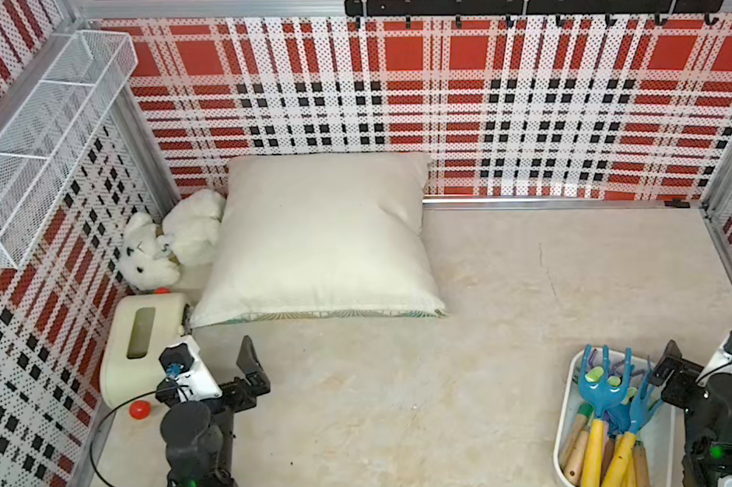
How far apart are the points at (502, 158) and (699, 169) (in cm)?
42.2
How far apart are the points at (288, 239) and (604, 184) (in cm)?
69.9
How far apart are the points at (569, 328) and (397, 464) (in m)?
0.398
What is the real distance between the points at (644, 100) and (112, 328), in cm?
103.5
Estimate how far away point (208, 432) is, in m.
0.659
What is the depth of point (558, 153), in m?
1.214
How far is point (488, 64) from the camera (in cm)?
103.5
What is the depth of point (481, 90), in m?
1.080
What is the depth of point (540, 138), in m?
1.178
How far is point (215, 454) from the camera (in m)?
0.683
